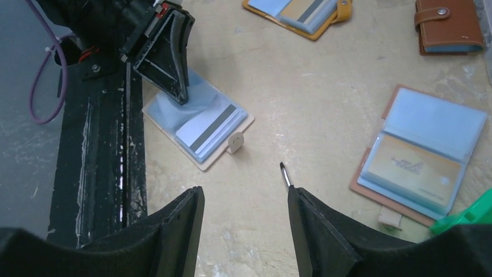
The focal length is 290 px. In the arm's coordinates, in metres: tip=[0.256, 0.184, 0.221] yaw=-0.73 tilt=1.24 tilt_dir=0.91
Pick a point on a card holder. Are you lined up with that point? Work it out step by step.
Card holder: pixel (446, 19)
Where the gripper would land if it went straight down: (283, 226)
Error right in the image ≈ 0.238 m
Error up in the image ≈ 0.259 m
Image right, in the arm's axes = (cos(yaw), sin(yaw)) = (cos(-0.73), sin(-0.73)) = (0.745, -0.667)
Image up, in the arm's axes = (-sin(yaw), cos(yaw)) = (0.667, 0.745)
Move = error right × image right + error up × image up = 0.238 × (0.745, -0.667) + 0.259 × (0.667, 0.745) = (0.350, 0.034) m
Goal = tip + move = (0.256, 0.184) + (0.350, 0.034) = (0.606, 0.218) m
Distance to move = √(0.350² + 0.034²) = 0.352 m
Lined up (within 0.02 m)? 0.352 ≥ 0.02, so no
